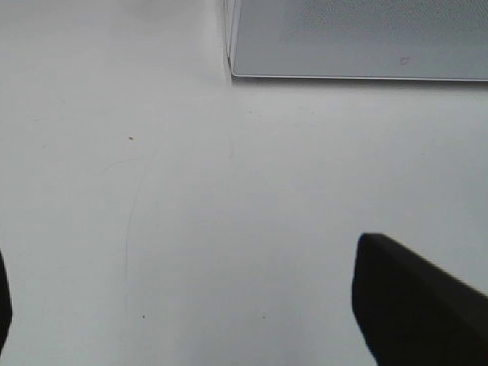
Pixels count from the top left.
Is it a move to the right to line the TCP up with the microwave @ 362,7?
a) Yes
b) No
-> a
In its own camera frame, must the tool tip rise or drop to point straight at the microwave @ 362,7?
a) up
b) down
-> a
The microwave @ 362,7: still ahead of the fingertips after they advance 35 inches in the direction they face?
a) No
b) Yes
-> a
